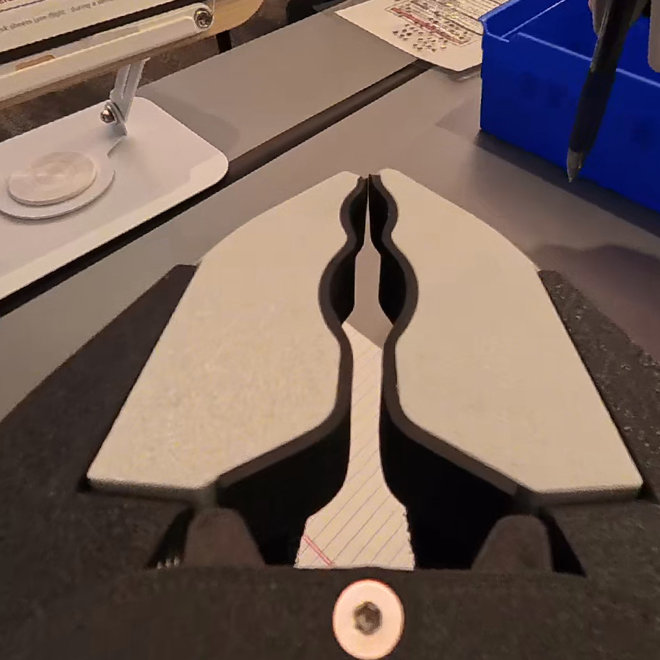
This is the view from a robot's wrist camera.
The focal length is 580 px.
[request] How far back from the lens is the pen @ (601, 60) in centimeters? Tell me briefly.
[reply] The depth is 20.3 centimeters.
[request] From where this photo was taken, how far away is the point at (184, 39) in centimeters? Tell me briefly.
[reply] The point at (184, 39) sits about 33.2 centimeters away.
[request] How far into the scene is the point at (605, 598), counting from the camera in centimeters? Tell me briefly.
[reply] 5.6 centimeters from the camera.
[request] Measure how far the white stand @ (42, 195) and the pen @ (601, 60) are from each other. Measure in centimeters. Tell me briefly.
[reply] My estimate is 38.8 centimeters.
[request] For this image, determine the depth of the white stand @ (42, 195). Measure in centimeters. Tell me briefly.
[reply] Roughly 43.0 centimeters from the viewpoint.
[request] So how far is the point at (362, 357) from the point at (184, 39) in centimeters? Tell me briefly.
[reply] They're about 22.0 centimeters apart.
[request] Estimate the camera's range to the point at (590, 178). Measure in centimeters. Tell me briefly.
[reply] That's 43.2 centimeters.
